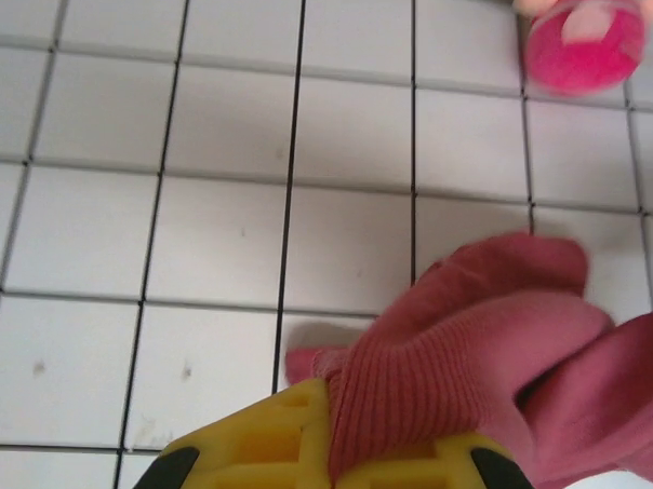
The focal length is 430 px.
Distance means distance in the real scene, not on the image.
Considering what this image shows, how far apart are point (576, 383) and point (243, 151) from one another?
276 millimetres

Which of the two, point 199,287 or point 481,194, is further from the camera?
point 481,194

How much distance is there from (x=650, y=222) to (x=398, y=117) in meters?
0.232

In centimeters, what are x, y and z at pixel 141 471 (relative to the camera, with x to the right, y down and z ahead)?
(-12.4, 15.2, 28.1)

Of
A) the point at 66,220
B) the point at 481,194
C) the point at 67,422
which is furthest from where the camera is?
the point at 481,194

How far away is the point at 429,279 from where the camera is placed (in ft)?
1.038

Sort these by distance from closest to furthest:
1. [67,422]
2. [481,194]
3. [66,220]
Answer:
[67,422] < [66,220] < [481,194]

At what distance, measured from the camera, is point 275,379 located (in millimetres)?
303

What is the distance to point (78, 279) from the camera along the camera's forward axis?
12.01 inches

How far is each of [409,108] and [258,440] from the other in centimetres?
33.8

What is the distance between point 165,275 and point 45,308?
0.085 meters

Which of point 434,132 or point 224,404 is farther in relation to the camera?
point 434,132

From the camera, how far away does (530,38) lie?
35.9 centimetres

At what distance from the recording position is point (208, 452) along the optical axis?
6.3 cm

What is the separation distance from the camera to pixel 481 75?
378 mm

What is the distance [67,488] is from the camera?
0.274 m

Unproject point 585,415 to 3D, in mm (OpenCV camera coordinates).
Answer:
(147, 97, 241)

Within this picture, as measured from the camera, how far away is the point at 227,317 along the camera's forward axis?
309 mm

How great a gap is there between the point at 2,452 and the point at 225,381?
149 millimetres

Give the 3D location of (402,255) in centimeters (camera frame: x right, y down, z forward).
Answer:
(5.9, 0.8, 33.3)

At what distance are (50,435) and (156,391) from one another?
7.3 centimetres

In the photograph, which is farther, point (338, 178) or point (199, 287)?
point (338, 178)

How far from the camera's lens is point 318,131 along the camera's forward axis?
0.350 m
